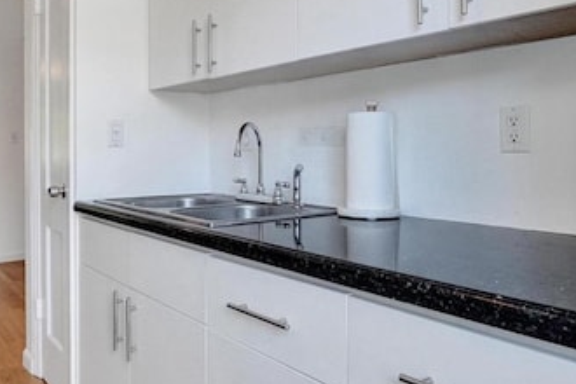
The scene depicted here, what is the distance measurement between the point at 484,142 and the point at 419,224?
10.9 inches

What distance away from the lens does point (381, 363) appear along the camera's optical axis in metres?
0.96

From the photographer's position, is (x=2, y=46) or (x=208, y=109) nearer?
(x=208, y=109)

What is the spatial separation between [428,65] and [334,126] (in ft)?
1.30

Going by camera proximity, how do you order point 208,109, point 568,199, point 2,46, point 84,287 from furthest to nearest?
point 2,46, point 208,109, point 84,287, point 568,199

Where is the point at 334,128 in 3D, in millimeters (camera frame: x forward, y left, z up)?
(1862, -151, 226)

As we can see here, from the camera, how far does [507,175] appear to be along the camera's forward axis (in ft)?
4.74

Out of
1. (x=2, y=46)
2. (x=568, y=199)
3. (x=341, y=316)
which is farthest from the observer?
(x=2, y=46)

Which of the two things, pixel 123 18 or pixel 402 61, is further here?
pixel 123 18

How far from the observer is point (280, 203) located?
2.00 m

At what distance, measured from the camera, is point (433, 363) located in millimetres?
887

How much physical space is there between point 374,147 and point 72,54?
4.12 feet

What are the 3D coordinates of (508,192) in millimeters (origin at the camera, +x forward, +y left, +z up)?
(1445, -548, 4)

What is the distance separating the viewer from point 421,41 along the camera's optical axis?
51.9 inches

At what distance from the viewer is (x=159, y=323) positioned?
1.53 metres

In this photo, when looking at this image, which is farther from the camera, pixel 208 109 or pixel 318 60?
pixel 208 109

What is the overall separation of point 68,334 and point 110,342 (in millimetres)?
419

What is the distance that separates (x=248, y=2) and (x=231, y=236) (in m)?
0.85

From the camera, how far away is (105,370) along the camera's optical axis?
1842 mm

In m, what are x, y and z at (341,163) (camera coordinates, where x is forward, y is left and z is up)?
(1.86, -0.17, 0.10)

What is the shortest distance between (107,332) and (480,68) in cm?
146

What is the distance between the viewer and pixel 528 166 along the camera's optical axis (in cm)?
141

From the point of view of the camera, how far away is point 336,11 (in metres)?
1.42
